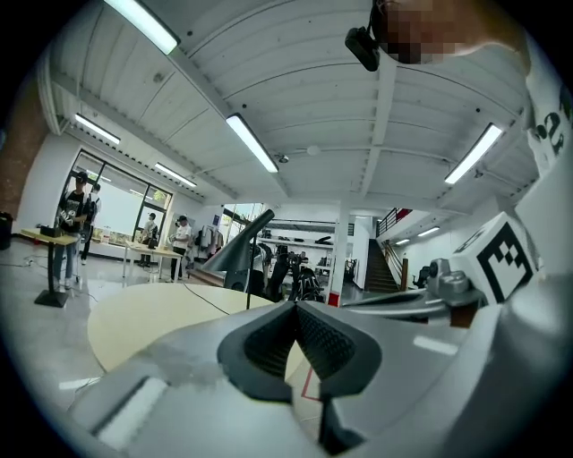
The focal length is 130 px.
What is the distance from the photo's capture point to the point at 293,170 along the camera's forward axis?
2333 mm

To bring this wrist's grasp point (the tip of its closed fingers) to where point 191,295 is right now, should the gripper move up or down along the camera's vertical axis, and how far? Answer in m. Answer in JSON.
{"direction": "down", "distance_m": 0.310}

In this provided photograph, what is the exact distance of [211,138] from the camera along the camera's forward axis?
5.517 feet

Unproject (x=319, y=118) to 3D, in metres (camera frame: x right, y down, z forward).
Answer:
(0.346, -1.297, 1.261)

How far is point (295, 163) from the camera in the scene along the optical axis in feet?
6.98

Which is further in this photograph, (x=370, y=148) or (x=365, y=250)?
(x=365, y=250)

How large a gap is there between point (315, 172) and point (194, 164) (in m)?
2.49

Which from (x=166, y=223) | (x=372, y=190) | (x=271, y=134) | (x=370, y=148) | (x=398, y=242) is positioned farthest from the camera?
(x=398, y=242)

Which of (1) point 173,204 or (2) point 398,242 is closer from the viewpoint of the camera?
(1) point 173,204

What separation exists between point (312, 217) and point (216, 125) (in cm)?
381.9

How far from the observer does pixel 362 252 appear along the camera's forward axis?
412.4 cm

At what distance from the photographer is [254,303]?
749 mm

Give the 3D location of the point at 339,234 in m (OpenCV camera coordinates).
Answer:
(1.022, 0.065, 2.618)

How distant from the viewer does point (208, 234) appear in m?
4.15

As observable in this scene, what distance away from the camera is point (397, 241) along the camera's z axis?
4.73 metres

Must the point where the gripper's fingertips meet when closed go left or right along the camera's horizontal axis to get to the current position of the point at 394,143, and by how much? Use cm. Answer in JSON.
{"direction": "right", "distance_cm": 135.9}

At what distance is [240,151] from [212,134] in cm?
51.6

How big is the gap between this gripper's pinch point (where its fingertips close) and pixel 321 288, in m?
1.76

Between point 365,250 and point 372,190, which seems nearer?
point 372,190

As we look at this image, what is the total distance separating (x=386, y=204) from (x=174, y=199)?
5384mm

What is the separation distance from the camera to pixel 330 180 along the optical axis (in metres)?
2.44

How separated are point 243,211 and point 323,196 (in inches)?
120.02

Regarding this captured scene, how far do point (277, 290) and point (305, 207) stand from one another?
346.8 cm

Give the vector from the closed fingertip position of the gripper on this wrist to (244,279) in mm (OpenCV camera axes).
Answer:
(-475, 457, 1244)

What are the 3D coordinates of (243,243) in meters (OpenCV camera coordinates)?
(-0.137, 0.037, 0.391)

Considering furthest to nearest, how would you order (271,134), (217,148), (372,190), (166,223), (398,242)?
(398,242)
(166,223)
(372,190)
(217,148)
(271,134)

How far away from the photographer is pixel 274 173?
238.5cm
